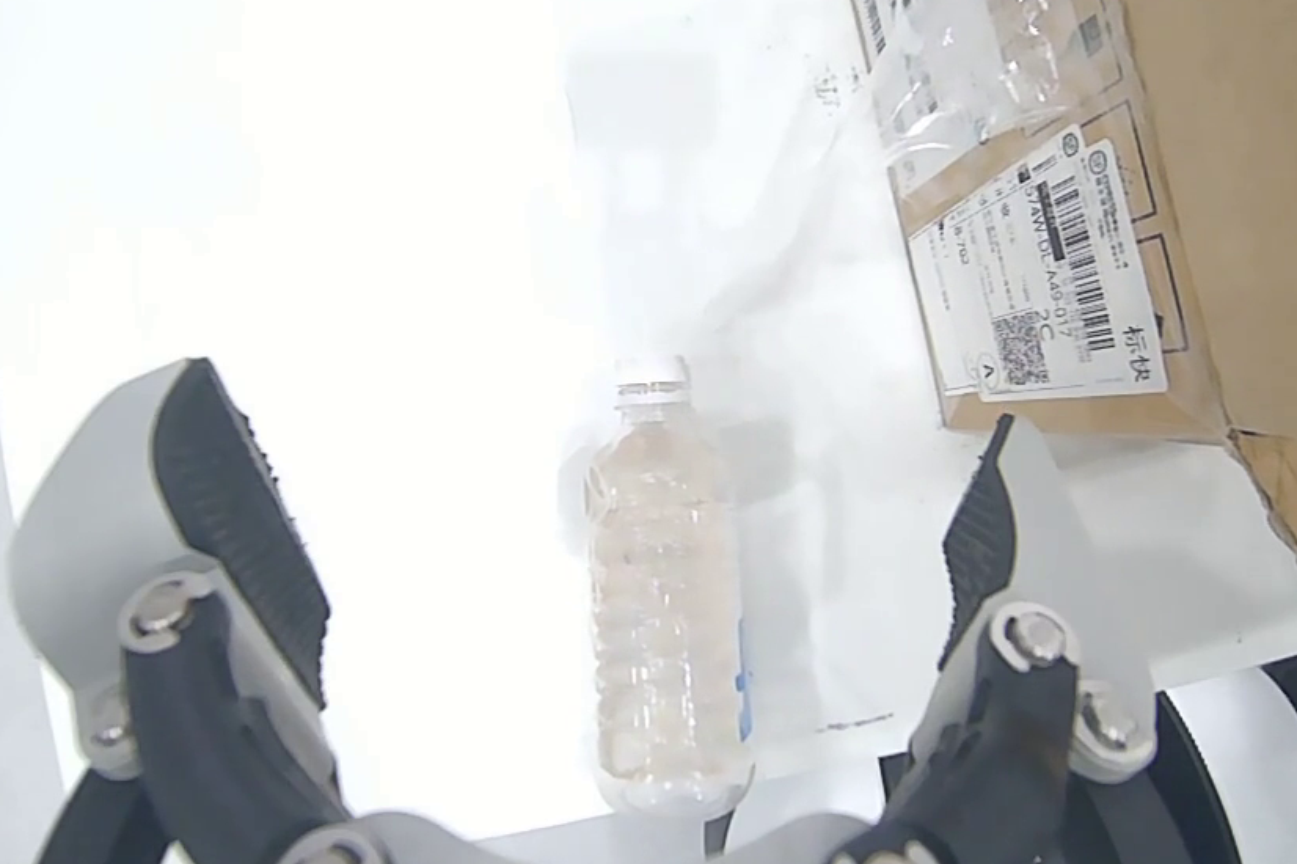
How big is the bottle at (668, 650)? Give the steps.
Physical size ≈ 17.5 cm
Edges: (655, 365), (676, 816)
Apparent size = √((676 - 655)² + (816 - 365)²) = 451 px
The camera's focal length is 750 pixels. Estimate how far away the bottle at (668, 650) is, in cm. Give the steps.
Depth = focal length × physical size / apparent size = 750 × 17.5 / 451 = 29.1 cm
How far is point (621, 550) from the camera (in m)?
0.32
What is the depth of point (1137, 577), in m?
0.36
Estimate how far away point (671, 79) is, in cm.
35.2
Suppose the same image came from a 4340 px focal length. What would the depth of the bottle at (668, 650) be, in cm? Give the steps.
Depth = focal length × physical size / apparent size = 4340 × 17.5 / 451 = 168.4 cm
